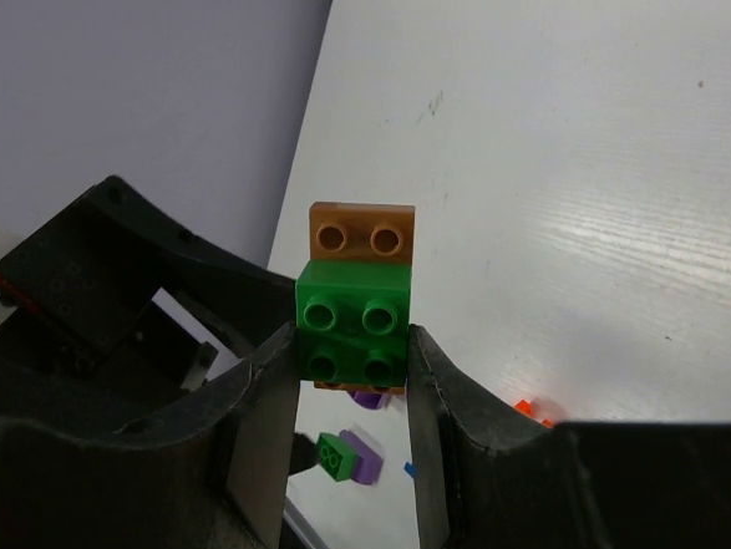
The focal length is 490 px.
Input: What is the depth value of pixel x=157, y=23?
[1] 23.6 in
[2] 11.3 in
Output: [1] 23.6 in
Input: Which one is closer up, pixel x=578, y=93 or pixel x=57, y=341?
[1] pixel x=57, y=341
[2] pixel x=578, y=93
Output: [1] pixel x=57, y=341
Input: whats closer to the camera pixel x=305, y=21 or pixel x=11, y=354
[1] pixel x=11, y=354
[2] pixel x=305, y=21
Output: [1] pixel x=11, y=354
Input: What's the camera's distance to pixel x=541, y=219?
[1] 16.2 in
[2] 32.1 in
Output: [1] 16.2 in
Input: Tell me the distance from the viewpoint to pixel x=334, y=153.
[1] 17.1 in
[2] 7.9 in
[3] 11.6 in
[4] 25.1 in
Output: [4] 25.1 in
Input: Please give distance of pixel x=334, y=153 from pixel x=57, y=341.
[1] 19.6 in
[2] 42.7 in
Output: [1] 19.6 in
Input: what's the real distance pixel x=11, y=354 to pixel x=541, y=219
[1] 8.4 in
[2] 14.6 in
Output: [2] 14.6 in
